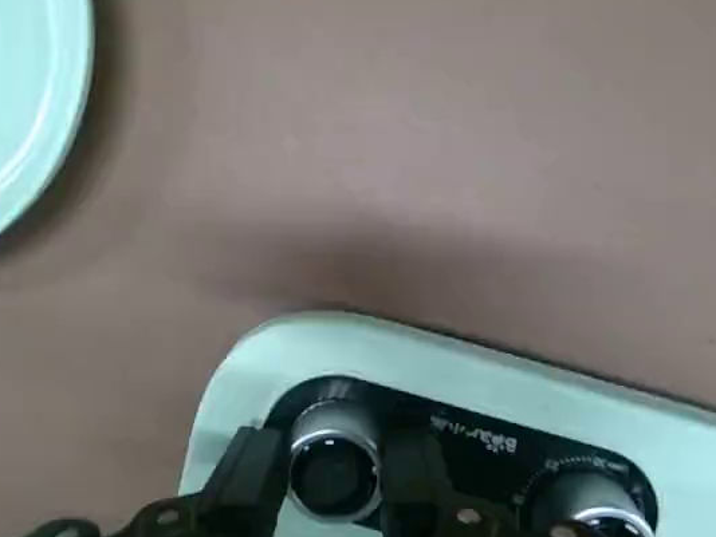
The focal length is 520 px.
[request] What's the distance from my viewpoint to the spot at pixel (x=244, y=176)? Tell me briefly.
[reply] Maybe 22.1 cm.
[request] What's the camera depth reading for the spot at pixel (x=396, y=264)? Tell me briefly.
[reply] About 22.1 cm.
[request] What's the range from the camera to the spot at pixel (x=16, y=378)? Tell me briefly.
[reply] Maybe 23.7 cm.
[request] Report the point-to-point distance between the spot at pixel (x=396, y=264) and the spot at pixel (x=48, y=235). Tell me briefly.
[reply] Looks like 15.2 cm.
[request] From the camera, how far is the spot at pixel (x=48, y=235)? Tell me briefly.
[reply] Looks like 23.0 cm.
